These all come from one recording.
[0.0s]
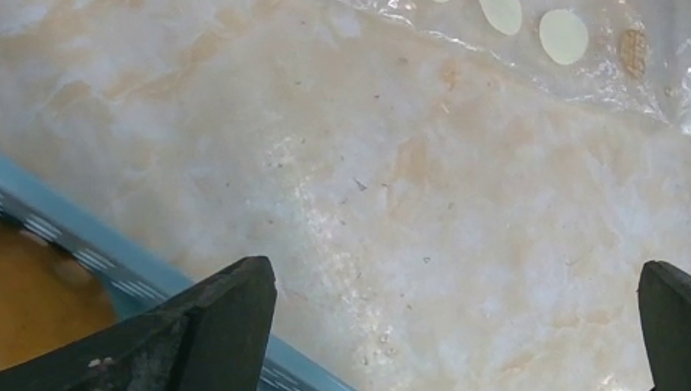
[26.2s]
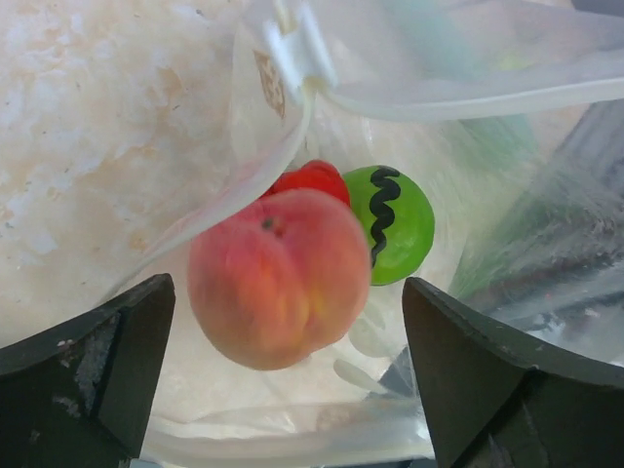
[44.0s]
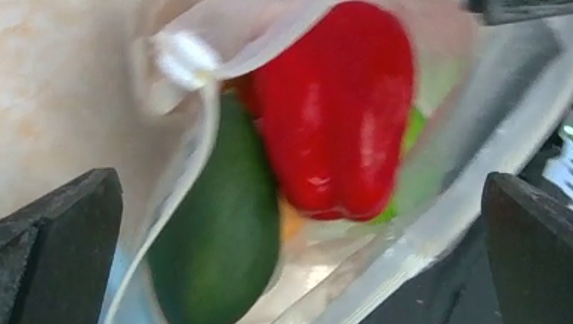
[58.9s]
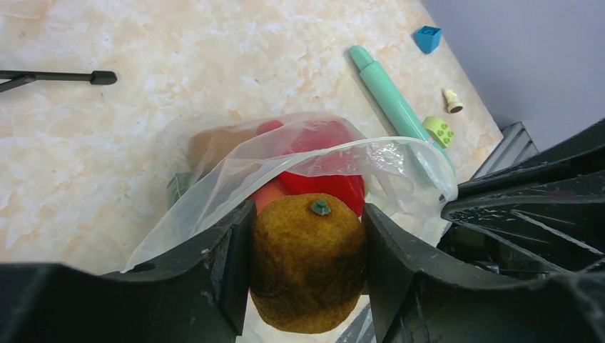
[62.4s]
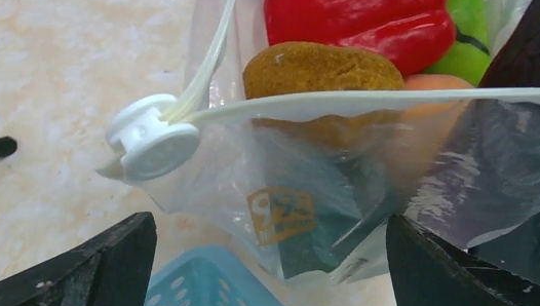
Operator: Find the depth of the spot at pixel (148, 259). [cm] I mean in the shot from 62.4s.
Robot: Around 14.1 centimetres
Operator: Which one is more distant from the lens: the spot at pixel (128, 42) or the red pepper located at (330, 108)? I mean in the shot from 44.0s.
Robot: The spot at pixel (128, 42)
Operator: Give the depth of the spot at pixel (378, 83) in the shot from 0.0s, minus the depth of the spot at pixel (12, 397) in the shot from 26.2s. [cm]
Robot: 22.9 centimetres
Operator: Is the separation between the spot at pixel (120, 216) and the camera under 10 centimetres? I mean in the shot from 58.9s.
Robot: No
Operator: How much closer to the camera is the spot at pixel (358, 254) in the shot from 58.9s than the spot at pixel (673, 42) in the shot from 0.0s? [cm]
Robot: 25.8 centimetres
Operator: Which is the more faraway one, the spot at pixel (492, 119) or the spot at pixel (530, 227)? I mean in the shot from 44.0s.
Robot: The spot at pixel (492, 119)
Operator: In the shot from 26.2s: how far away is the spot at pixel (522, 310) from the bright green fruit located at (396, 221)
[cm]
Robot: Around 20.5 centimetres
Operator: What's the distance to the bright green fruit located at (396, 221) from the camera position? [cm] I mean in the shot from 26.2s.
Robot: Around 26.0 centimetres
